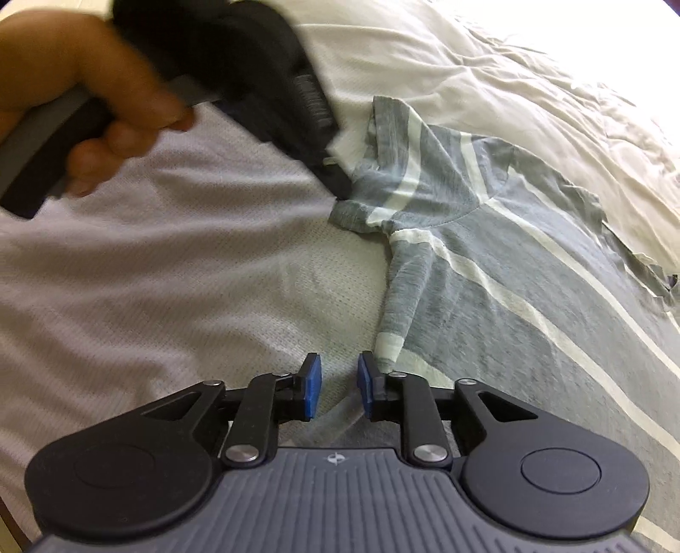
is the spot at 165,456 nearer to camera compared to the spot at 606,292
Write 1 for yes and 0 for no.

1

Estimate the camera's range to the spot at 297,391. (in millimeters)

97 mm.

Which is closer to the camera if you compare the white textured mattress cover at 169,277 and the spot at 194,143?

The white textured mattress cover at 169,277.

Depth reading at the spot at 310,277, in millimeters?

196 mm.

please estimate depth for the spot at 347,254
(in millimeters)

206 mm.

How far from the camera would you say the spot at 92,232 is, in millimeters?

170 mm.

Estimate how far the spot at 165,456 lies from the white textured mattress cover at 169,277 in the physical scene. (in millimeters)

156 mm.

